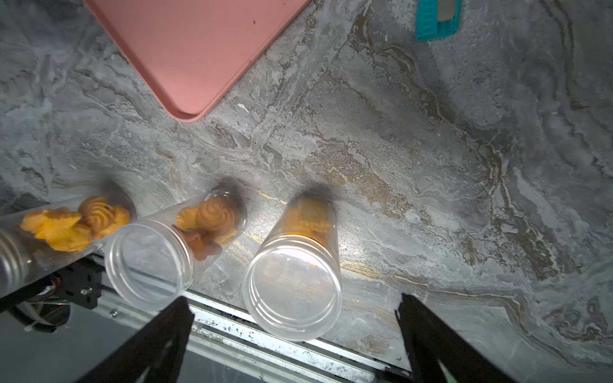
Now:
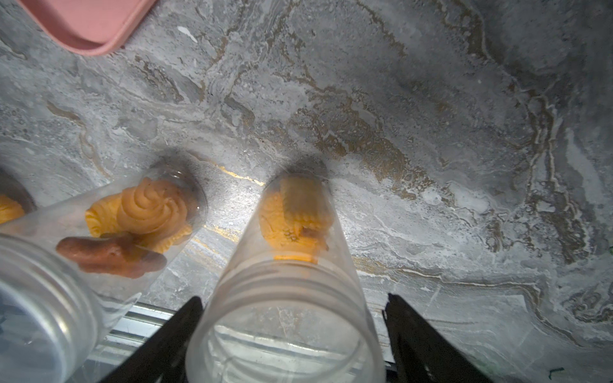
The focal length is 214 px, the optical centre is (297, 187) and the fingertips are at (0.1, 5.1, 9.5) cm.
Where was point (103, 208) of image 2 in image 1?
[187, 213]
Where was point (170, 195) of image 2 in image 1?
[226, 207]
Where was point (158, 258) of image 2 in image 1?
[217, 246]
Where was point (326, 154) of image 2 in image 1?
[330, 183]
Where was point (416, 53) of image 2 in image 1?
[391, 117]
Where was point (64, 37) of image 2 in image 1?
[173, 111]
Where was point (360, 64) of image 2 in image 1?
[352, 124]
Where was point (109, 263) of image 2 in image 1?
[192, 245]
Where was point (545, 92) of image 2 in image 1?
[490, 141]
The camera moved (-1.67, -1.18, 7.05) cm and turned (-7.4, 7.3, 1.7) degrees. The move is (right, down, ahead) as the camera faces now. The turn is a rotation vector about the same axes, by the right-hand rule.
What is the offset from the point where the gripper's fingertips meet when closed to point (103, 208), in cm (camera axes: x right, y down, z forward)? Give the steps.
In image 1: (187, 213)
Lens distortion: small
With the camera's turn undone = (187, 213) rotated by (7.4, -7.3, -1.7) degrees = (152, 190)
Disparity in x = 152 − 103 = 49 px
Pixels from centre = 152 − 297 = -145 px
Depth = (focal length × move right − pixels from centre × move ahead) / disparity = (214 × (-1.67) − (-145) × 7.05) / 49 = (-357.38 − (-1022.25)) / 49 = 664.87 / 49 = 13.6 cm
Right of the camera = (x − centre x) × depth / focal length = (103 − 297) × 13.6 / 214 = -12.3 cm
Down from the camera = (y − centre y) × depth / focal length = (208 − 187) × 13.6 / 214 = 1.3 cm
From the fingertips = (right, down, depth) − fingertips = (-12.3, 1.3, 13.6) − (0.1, 5.1, 9.5) = (-12.4, -3.8, 4.1) cm
Between the fingers? no
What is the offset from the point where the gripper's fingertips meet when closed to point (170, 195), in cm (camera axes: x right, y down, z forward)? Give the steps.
In image 1: (226, 207)
Lens distortion: small
With the camera's turn undone = (226, 207) rotated by (7.4, -7.3, -1.7) degrees = (195, 182)
Disparity in x = 195 − 170 = 25 px
Pixels from centre = 195 − 297 = -102 px
Depth = (focal length × move right − pixels from centre × move ahead) / disparity = (214 × (-1.67) − (-102) × 7.05) / 25 = (-357.38 − (-719.1)) / 25 = 361.72 / 25 = 14.5 cm
Right of the camera = (x − centre x) × depth / focal length = (170 − 297) × 14.5 / 214 = -8.6 cm
Down from the camera = (y − centre y) × depth / focal length = (195 − 187) × 14.5 / 214 = 0.5 cm
From the fingertips = (right, down, depth) − fingertips = (-8.6, 0.5, 14.5) − (0.1, 5.1, 9.5) = (-8.7, -4.6, 5.0) cm
Between the fingers? no
